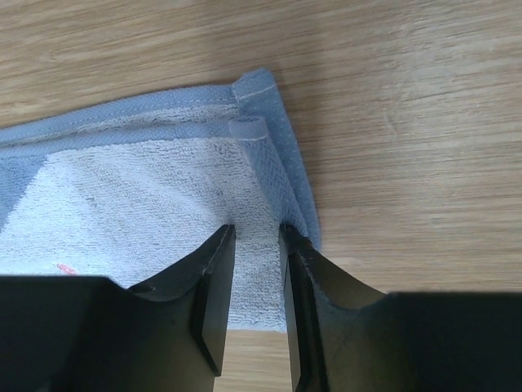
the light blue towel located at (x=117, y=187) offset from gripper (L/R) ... 0.068m left
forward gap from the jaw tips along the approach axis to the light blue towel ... 0.020m
